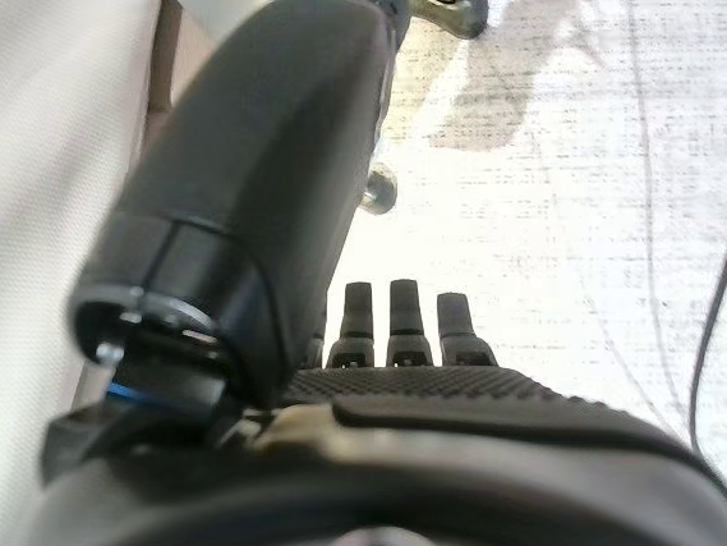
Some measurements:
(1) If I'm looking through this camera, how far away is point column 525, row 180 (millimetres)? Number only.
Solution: 567
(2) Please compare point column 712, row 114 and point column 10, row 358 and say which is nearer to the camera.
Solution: point column 10, row 358
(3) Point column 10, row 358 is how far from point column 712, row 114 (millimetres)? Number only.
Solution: 827
